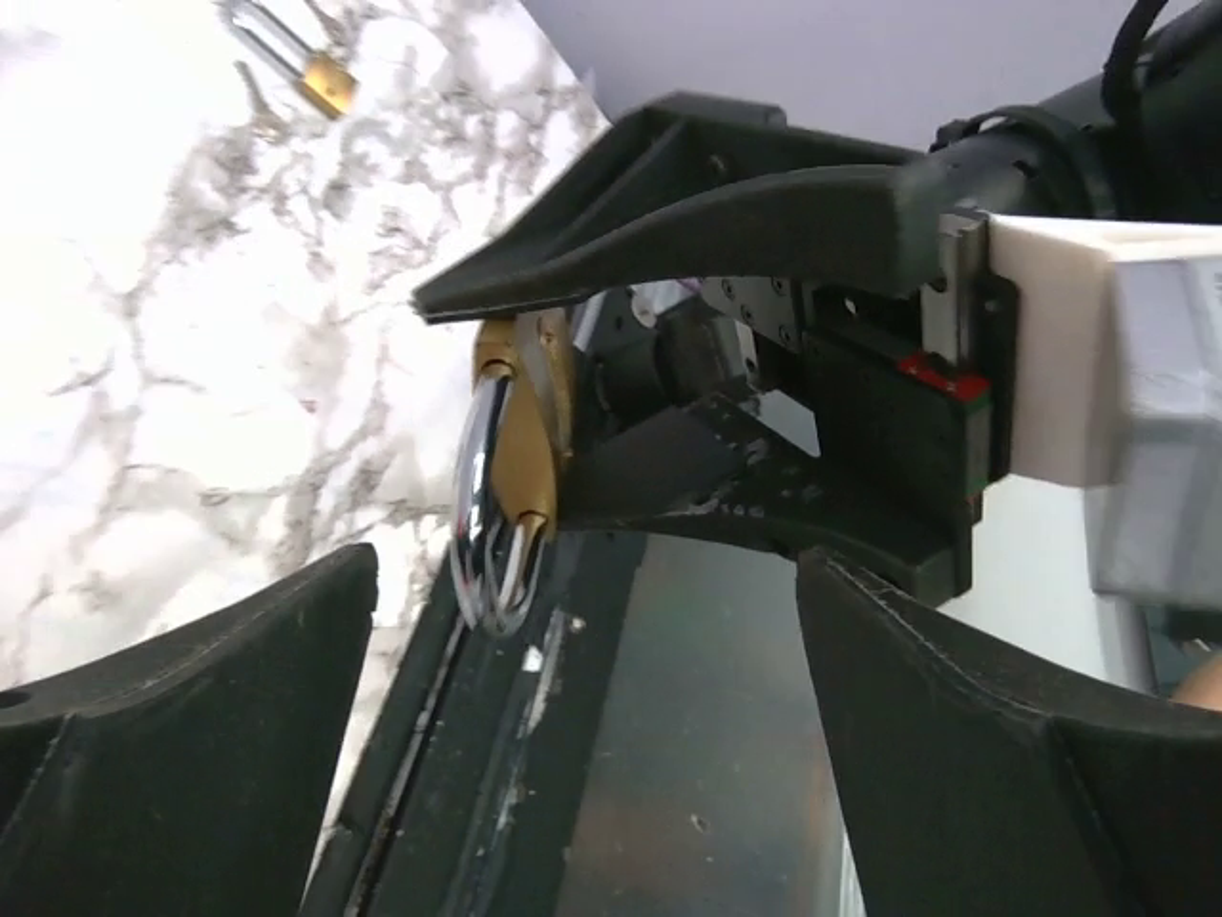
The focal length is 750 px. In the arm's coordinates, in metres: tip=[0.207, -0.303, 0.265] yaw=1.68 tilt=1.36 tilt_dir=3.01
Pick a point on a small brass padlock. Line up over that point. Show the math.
Small brass padlock: at (316, 75)
Spot straight below the gripper: (138, 661)
Error right in the image ≈ 0.015 m
Error up in the image ≈ 0.323 m
Image right, in the arm's axes = (cos(yaw), sin(yaw)) = (cos(1.68), sin(1.68)) = (-0.109, 0.994)
Image up, in the arm's axes = (-sin(yaw), cos(yaw)) = (-0.994, -0.109)
Move = error right × image right + error up × image up = 0.015 × (-0.109, 0.994) + 0.323 × (-0.994, -0.109) = (-0.323, -0.020) m
New position = tip + move = (0.207, -0.303) + (-0.323, -0.020) = (-0.116, -0.323) m
Distance to move = √((-0.323)² + (-0.020)²) = 0.324 m
Lined up already (within 0.02 m)? 0.324 ≥ 0.02, so no
